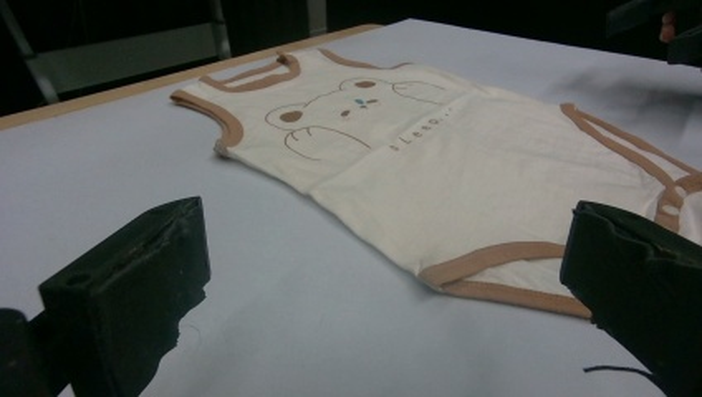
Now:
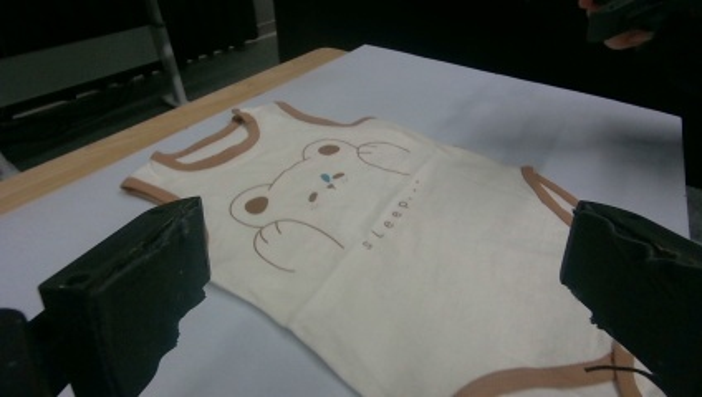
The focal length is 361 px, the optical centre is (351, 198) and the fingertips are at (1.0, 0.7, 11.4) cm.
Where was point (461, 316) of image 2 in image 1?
[483, 201]
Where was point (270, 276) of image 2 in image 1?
[297, 160]
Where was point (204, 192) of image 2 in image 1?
[244, 105]
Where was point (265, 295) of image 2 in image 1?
[290, 171]
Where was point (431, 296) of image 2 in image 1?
[454, 185]
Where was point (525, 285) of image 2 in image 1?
[555, 184]
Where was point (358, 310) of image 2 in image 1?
[379, 188]
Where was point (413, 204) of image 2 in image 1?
[443, 123]
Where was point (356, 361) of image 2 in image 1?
[372, 222]
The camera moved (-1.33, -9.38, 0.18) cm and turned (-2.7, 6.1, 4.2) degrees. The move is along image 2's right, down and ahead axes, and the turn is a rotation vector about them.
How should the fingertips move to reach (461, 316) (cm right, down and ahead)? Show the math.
Same point in image 1: (483, 201)
Lens distortion: small
Corrected for the turn = (483, 201) rotated by (2.7, -6.1, -4.2) degrees = (440, 176)
Parallax in y = 176 - 316 = -140 px
Pixels from centre = 176 - 198 = -22 px
Depth = (focal length * move down - pixels from centre * move ahead) / parallax = (361 * (-9.38) - (-22) * 0.18) / (-140) = (-3386.18 - (-3.96)) / (-140) = -3382.22 / (-140) = 24.2 cm
Right of the camera = (x - centre x) * depth / focal length = (461 - 351) * 24.2 / 361 = 7.4 cm
Down from the camera = (y - centre y) * depth / focal length = (316 - 198) * 24.2 / 361 = 7.9 cm
From the fingertips = (right, down, depth) - fingertips = (7.4, 7.9, 24.2) - (1.0, 0.7, 11.4) = (6.4, 7.2, 12.8) cm
Between the fingers? no
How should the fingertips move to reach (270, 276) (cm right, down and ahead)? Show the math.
Same point in image 1: (297, 160)
Lens distortion: small
Corrected for the turn = (297, 160) rotated by (2.7, -6.1, -4.2) degrees = (253, 147)
Parallax in y = 147 - 276 = -129 px
Pixels from centre = 147 - 198 = -51 px
Depth = (focal length * move down - pixels from centre * move ahead) / parallax = (361 * (-9.38) - (-51) * 0.18) / (-129) = (-3386.18 - (-9.18)) / (-129) = -3377 / (-129) = 26.2 cm
Right of the camera = (x - centre x) * depth / focal length = (270 - 351) * 26.2 / 361 = -5.9 cm
Down from the camera = (y - centre y) * depth / focal length = (276 - 198) * 26.2 / 361 = 5.7 cm
From the fingertips = (right, down, depth) - fingertips = (-5.9, 5.7, 26.2) - (1.0, 0.7, 11.4) = (-6.9, 5.0, 14.8) cm
Between the fingers? no
